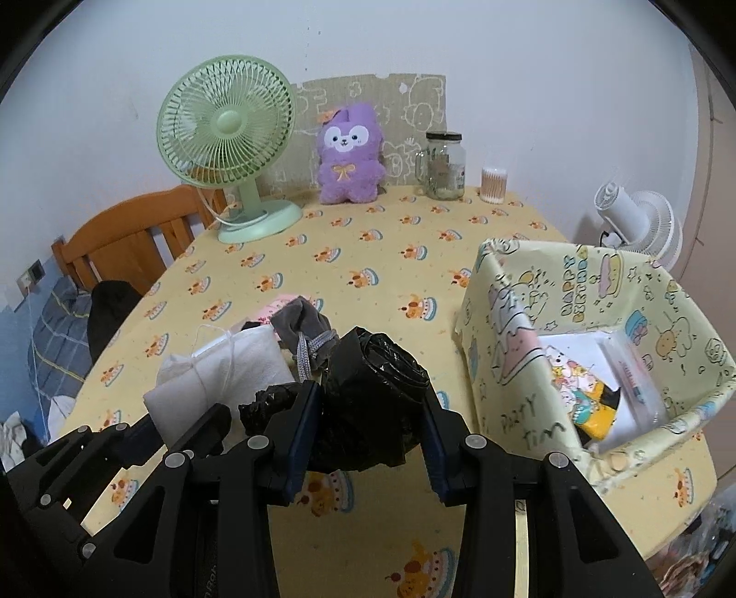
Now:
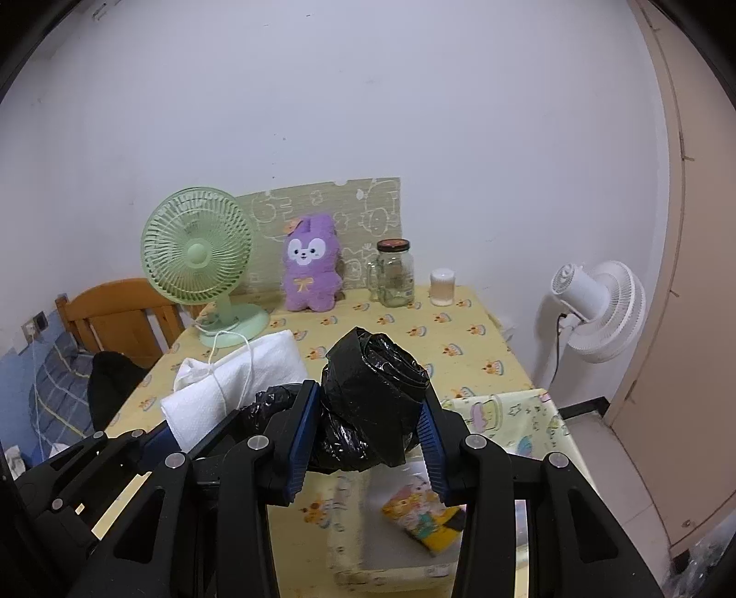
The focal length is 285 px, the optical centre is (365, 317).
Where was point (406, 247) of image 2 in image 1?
[458, 137]
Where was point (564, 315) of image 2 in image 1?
[606, 234]
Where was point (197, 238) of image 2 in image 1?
[229, 107]
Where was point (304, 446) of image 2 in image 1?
on the gripper
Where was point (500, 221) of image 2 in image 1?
[544, 132]
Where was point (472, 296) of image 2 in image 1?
[521, 199]
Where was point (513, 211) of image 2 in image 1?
[557, 125]
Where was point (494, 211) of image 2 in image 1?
[538, 122]
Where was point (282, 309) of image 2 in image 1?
[316, 204]
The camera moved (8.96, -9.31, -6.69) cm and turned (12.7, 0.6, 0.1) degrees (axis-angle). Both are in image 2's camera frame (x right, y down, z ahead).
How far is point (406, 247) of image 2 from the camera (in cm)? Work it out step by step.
Same point in image 1: (458, 137)
Lens distortion: too large to triangulate
Estimated depth ≈ 58.4 cm
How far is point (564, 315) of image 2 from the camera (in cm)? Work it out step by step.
Same point in image 1: (606, 234)
Lens distortion: too large to triangulate
Estimated depth ≈ 62.2 cm
